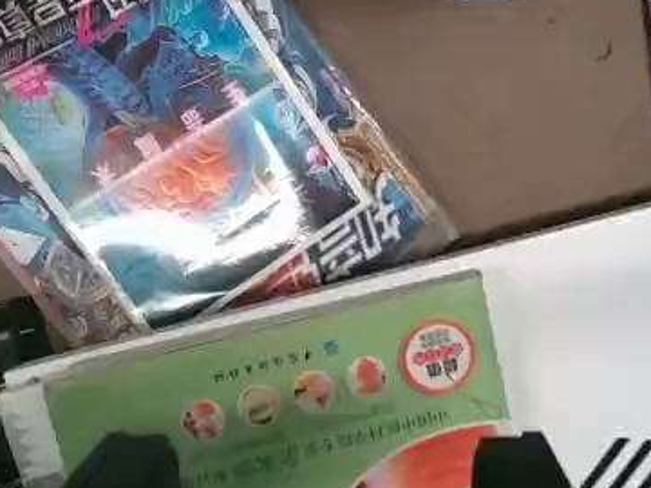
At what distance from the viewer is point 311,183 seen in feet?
1.273

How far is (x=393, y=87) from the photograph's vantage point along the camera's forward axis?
1.290 ft

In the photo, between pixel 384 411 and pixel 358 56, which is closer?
pixel 384 411

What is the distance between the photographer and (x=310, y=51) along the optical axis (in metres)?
0.385

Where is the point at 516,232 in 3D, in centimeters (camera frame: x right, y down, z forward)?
(11.1, -0.7, 40.1)

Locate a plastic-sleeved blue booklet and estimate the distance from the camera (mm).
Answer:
(152, 98), 372 mm

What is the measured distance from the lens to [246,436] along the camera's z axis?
27.9 cm

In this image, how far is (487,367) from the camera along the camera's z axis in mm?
277

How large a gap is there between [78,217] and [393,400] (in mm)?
188

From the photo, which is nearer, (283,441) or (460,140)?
(283,441)

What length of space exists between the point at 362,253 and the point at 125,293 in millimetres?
129

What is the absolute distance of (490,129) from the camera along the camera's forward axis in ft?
1.295

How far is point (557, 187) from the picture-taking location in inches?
15.65

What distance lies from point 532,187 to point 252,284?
0.555 ft

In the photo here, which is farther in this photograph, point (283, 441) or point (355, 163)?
point (355, 163)

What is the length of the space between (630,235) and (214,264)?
0.210 metres

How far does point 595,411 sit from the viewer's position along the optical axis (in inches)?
11.61

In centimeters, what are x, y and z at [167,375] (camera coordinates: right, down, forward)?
(-6.1, 5.1, 27.7)
